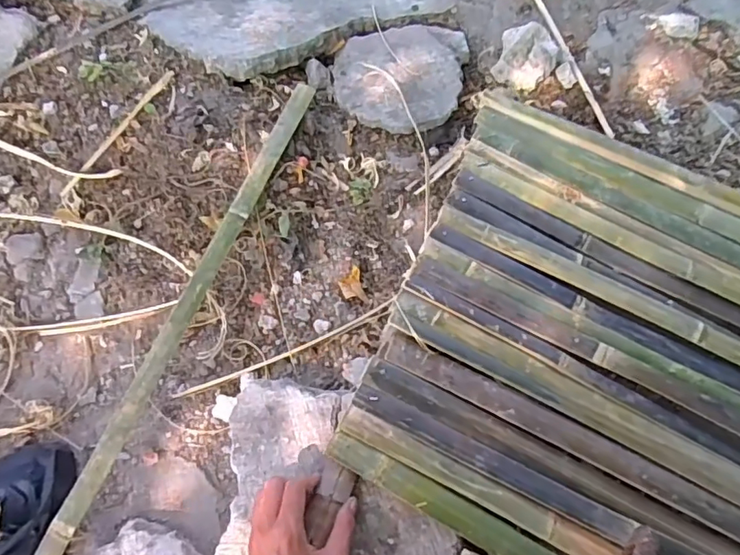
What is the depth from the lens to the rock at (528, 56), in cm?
83.4
